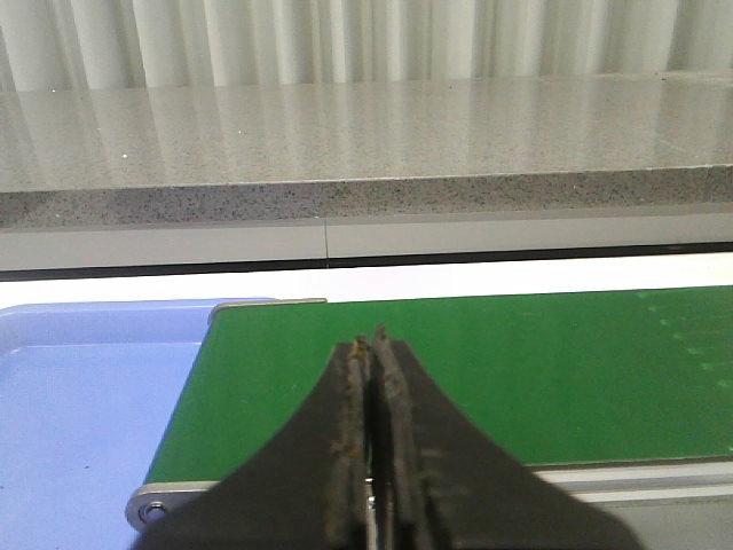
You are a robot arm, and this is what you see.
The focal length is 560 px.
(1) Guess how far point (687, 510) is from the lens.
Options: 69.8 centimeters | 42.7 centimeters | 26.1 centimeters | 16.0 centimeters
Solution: 26.1 centimeters
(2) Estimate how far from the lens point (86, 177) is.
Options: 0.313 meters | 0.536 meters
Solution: 0.536 meters
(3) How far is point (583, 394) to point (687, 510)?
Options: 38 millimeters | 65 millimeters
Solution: 65 millimeters
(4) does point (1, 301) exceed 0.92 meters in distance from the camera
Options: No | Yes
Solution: No
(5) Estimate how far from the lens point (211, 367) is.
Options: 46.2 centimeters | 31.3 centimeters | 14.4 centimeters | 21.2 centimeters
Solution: 31.3 centimeters
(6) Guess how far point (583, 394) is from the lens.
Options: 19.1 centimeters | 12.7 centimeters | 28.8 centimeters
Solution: 28.8 centimeters
